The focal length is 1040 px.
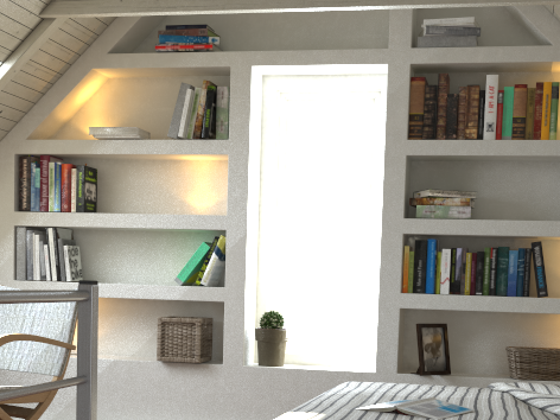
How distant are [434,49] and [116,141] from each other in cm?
147

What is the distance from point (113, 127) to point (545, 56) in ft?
6.23

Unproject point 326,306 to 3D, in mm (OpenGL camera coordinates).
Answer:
(224, -459, -4962)

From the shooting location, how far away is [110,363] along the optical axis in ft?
15.8

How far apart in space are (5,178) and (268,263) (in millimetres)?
1299

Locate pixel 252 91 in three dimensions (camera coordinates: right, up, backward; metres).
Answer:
(-0.12, 0.51, -4.76)

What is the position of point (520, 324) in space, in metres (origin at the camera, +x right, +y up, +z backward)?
(1.06, -0.50, -4.60)

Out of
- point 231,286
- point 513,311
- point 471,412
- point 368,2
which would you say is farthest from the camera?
point 231,286

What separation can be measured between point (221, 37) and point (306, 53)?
51 cm

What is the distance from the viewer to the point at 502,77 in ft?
15.4

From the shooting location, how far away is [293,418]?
2898 millimetres

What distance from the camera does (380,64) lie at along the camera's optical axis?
182 inches

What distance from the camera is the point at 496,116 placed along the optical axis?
4538mm

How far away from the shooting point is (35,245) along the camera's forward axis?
16.2ft

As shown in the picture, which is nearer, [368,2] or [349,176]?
[368,2]

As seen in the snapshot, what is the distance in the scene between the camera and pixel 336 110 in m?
5.02

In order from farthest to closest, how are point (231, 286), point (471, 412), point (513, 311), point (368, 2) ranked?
point (231, 286) → point (513, 311) → point (368, 2) → point (471, 412)

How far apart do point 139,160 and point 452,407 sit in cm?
246

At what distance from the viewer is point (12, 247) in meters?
4.95

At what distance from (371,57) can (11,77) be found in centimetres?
153

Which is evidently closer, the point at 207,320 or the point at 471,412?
the point at 471,412

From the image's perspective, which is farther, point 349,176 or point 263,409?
point 349,176

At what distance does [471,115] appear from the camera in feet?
14.9
